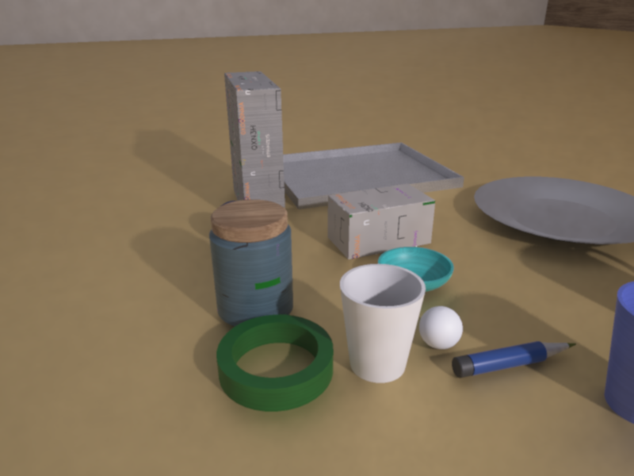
Please tell me the depth of the plate at (560,209) as seen from the camera. Answer in meters. Just the number. Answer: 0.776
please estimate depth for the jar at (251,260)
Answer in meters. Just the number. Answer: 0.470
How far off is the spot at (556,196) from whoever took this picture? Answer in meters. Just the number. Answer: 0.816
